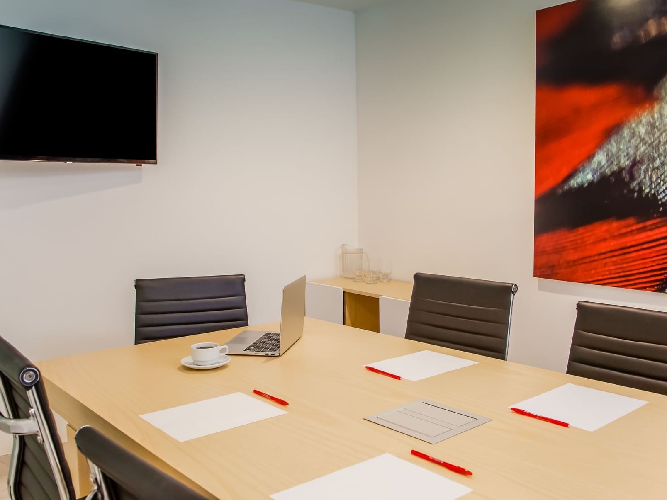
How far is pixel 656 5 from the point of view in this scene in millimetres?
2873

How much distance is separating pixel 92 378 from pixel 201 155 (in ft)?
7.06

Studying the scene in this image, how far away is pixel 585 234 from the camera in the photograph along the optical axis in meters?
3.25

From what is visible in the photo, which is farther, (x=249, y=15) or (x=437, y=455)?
(x=249, y=15)

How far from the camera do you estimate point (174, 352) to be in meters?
2.45

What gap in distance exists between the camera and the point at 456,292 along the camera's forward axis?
269 cm

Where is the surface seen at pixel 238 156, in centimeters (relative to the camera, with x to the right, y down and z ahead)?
(-66, -65, 412)

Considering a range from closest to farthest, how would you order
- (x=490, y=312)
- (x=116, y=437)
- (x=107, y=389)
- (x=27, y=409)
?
(x=27, y=409) → (x=116, y=437) → (x=107, y=389) → (x=490, y=312)

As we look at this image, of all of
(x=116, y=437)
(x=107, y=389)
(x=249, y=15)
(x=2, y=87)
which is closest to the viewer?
(x=116, y=437)

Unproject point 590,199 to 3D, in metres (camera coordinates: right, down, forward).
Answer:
(1.39, -0.27, 3.21)

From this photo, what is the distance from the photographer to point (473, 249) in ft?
12.9

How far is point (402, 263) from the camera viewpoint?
4.46 meters

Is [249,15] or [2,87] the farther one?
[249,15]

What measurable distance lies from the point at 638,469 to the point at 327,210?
345 cm

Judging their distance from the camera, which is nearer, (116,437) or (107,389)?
(116,437)

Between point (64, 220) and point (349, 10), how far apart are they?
8.81 feet

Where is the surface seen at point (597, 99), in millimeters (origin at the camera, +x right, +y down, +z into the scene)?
(1397, -799, 3154)

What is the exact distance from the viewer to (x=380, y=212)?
462 centimetres

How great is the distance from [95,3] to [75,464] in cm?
260

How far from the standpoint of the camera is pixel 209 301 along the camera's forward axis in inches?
117

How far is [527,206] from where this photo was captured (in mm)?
3592

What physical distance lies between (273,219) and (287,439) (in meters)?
2.88

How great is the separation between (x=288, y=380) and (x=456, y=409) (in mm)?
601
